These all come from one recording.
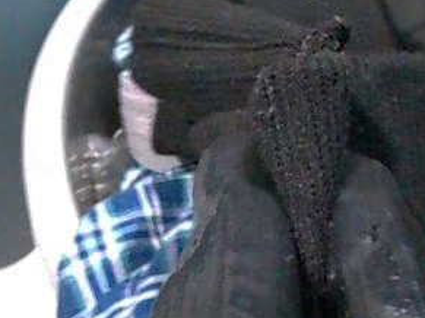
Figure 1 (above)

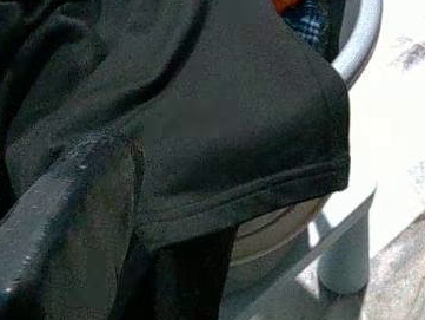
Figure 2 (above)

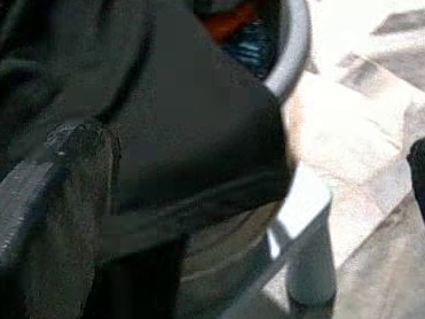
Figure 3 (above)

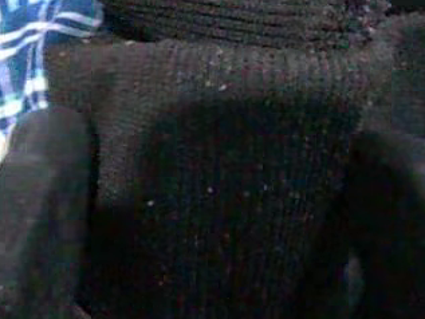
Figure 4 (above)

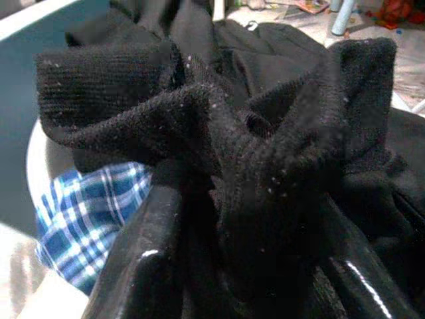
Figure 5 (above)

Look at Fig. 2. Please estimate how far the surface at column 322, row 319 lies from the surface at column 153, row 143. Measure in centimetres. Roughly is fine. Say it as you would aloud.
Fifty-eight centimetres
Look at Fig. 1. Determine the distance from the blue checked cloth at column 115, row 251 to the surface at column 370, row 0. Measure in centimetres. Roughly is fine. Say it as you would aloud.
Eleven centimetres
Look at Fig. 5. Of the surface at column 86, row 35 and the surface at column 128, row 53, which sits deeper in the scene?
The surface at column 86, row 35
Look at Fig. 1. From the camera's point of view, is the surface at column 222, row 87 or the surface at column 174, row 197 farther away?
The surface at column 174, row 197
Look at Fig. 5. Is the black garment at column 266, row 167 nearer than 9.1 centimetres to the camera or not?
Yes
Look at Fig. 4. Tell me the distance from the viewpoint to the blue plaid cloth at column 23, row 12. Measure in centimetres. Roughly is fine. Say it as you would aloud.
Twelve centimetres
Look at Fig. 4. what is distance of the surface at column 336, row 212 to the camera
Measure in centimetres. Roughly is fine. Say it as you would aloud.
Ten centimetres
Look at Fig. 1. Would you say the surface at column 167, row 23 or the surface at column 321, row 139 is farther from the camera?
The surface at column 167, row 23
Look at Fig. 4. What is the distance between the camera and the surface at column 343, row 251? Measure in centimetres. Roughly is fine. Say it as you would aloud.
Ten centimetres
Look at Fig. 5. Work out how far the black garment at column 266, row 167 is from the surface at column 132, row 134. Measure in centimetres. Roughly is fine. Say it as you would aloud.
Four centimetres
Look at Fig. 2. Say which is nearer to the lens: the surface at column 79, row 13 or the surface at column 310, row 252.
The surface at column 79, row 13
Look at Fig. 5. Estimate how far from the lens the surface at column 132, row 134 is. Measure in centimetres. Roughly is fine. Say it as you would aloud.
Seven centimetres
